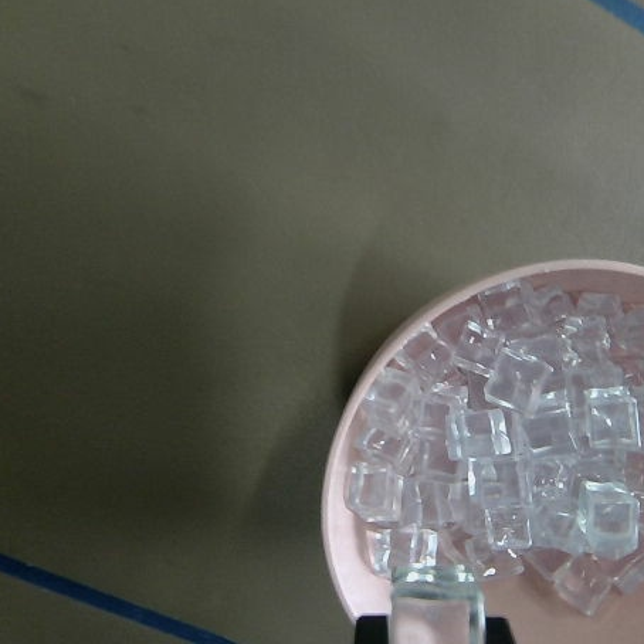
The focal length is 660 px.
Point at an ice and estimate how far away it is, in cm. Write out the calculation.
Pixel: (609, 509)
Endpoints: (579, 519), (637, 519)
Span in pixels = 637 - 579 = 58 px
Physical span ≈ 2.5 cm
Depth = focal length · physical span / span in pixels = 660 · 2.5 / 58 = 28.4 cm
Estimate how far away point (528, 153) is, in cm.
34.1
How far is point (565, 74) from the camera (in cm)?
33.4
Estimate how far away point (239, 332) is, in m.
0.342
